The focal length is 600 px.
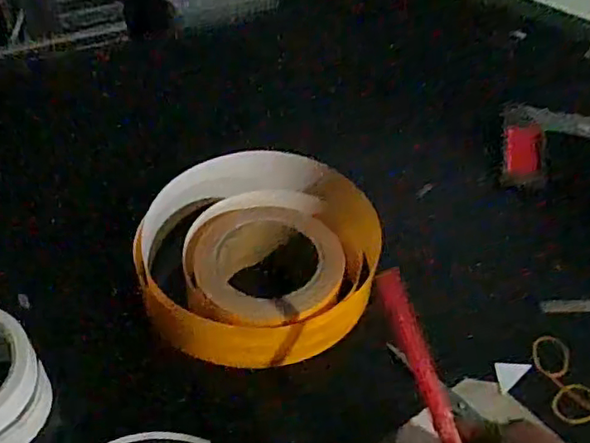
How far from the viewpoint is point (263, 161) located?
517 mm

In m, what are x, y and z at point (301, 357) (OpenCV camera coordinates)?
(0.004, 0.102, 0.444)

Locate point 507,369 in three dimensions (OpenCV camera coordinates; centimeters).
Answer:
(16.1, 11.4, 46.6)

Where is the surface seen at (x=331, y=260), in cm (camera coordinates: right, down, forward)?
(2.6, 3.1, 46.3)

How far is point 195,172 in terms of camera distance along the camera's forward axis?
51.2 cm

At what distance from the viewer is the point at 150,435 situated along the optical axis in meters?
0.381

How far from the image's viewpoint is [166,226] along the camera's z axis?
19.45 inches

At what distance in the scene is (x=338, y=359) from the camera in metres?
0.433

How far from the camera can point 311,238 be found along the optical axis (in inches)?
18.72

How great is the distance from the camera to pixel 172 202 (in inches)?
19.70

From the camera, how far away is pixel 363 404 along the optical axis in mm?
415

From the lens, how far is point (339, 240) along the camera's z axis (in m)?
0.476
